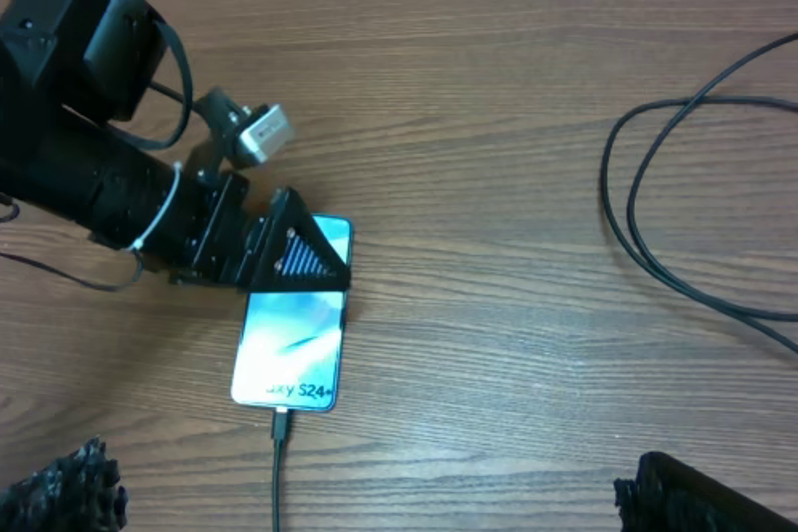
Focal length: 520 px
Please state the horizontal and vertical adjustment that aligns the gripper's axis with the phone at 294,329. left 2.8 in, then down 5.1 in
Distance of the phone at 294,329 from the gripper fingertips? ~12.6 in
